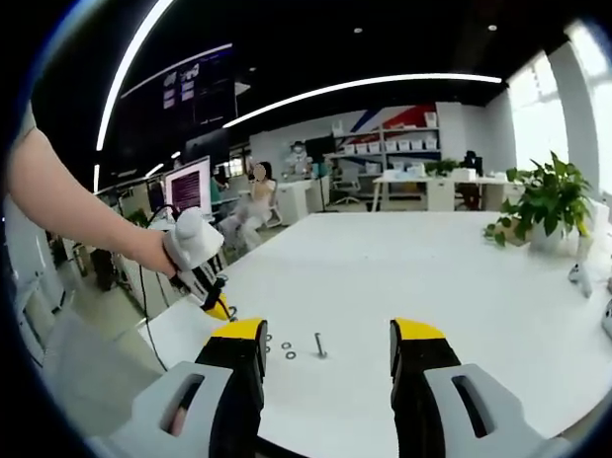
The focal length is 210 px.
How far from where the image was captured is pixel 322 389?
0.253m

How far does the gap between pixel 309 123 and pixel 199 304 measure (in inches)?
243.89

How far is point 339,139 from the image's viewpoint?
17.809 feet

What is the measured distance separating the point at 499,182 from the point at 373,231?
2732 millimetres

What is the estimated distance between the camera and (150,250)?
244 mm

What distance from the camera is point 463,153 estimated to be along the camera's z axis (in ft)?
12.445

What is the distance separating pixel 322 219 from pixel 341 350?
0.932 metres

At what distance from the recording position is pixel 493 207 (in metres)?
2.275

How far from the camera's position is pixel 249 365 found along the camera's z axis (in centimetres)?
6.6

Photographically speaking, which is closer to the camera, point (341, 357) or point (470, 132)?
point (341, 357)

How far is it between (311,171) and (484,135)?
4.545 m

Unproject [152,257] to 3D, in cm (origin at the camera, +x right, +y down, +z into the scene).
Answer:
(-22.8, 4.1, 24.6)

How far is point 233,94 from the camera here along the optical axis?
623 mm

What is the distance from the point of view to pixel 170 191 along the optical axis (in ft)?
2.753

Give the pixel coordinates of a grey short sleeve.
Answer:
(27, 126)

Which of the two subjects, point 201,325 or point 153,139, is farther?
point 153,139

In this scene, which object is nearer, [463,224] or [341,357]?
[341,357]

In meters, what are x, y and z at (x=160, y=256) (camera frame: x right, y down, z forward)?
(-0.217, 0.040, 0.255)
